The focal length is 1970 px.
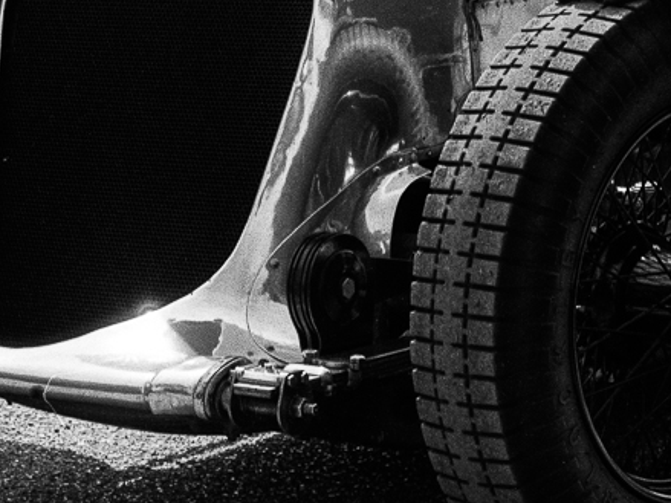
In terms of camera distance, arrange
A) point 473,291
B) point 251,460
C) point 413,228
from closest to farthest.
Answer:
point 473,291 < point 413,228 < point 251,460

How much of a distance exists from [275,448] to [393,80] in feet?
3.74

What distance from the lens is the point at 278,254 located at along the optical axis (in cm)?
371

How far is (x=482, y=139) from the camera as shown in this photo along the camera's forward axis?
131 inches

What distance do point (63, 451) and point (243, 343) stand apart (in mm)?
1157

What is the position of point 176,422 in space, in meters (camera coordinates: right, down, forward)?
(-0.28, 0.30, 3.49)

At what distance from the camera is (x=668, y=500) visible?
11.7 ft

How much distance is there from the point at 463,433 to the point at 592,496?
0.27m

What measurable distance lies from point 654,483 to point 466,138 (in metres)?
0.76

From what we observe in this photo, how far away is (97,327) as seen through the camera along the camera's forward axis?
3992 millimetres

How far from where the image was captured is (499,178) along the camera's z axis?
3268mm

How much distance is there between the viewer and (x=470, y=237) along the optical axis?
3.26 metres

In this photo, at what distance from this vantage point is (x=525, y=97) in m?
3.33

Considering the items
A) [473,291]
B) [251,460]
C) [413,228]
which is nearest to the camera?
[473,291]

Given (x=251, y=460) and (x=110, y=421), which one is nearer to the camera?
(x=110, y=421)

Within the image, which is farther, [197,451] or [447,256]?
[197,451]

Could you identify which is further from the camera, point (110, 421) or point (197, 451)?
point (197, 451)

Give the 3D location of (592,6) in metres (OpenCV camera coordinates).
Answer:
(0.45, -0.43, 3.46)

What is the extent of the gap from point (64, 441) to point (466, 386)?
1.77 metres

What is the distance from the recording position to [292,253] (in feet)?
12.2

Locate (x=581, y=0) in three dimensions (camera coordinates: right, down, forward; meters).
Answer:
(0.44, -0.44, 3.51)

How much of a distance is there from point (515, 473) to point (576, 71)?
679mm

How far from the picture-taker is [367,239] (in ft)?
12.5
